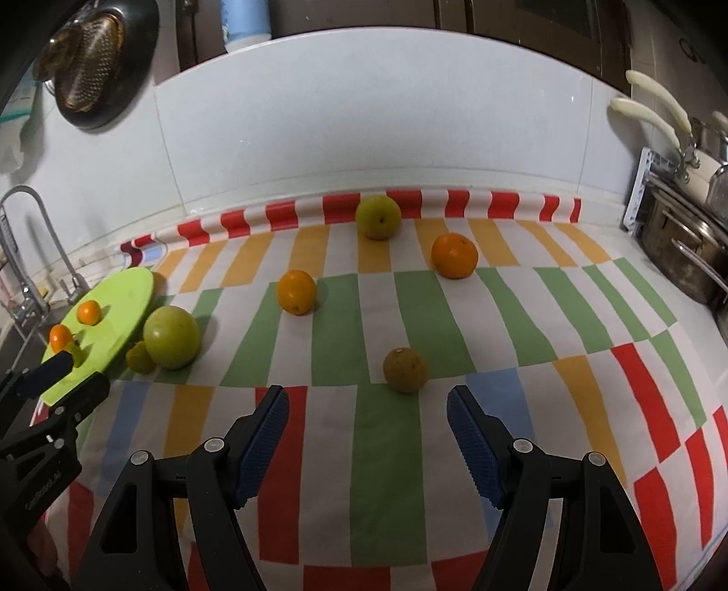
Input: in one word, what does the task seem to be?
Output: sorting
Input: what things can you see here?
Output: fruit, green plate, striped cloth, faucet, pots, pan
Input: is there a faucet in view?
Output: yes, there's a metal faucet on the left.
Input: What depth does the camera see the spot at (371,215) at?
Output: 10.8 inches
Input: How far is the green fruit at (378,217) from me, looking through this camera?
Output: 10.8 inches
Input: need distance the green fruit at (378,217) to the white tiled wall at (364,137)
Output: 4.3 inches
